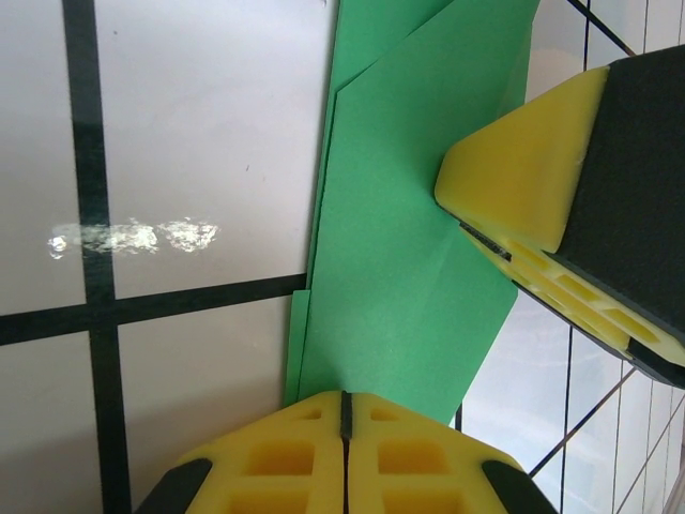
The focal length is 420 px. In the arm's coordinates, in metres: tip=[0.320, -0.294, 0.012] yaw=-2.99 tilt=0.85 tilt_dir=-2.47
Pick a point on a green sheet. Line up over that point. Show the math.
Green sheet: pixel (410, 305)
Going straight down, the gripper lands at: (332, 407)
Offset right in the image ≈ 0.024 m
Offset up in the image ≈ 0.021 m
Image right, in the arm's axes = (cos(yaw), sin(yaw)) = (cos(-2.99), sin(-2.99)) = (-0.989, -0.151)
Image up, in the arm's axes = (-sin(yaw), cos(yaw)) = (0.151, -0.989)
Move = offset right · image right + offset up · image up = 0.024 · (-0.989, -0.151) + 0.021 · (0.151, -0.989) = (-0.021, -0.024) m
Goal = tip + move = (0.320, -0.294) + (-0.021, -0.024) = (0.299, -0.318) m
Distance to move = √((-0.021)² + (-0.024)²) = 0.032 m
Lined up before the move (within 0.02 m)? 0.032 ≥ 0.02, so no
